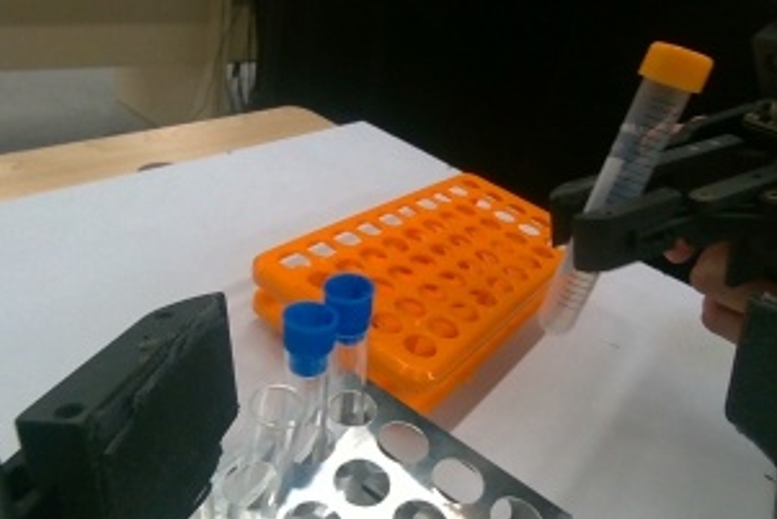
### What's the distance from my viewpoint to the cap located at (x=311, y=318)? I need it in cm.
16.8 centimetres.

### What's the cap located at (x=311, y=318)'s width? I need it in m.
0.014 metres.

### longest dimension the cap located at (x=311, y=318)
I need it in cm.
2.2 centimetres.

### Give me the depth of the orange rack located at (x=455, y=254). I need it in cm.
36.4 centimetres.

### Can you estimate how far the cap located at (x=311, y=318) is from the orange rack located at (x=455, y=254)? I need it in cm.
20.7 centimetres.

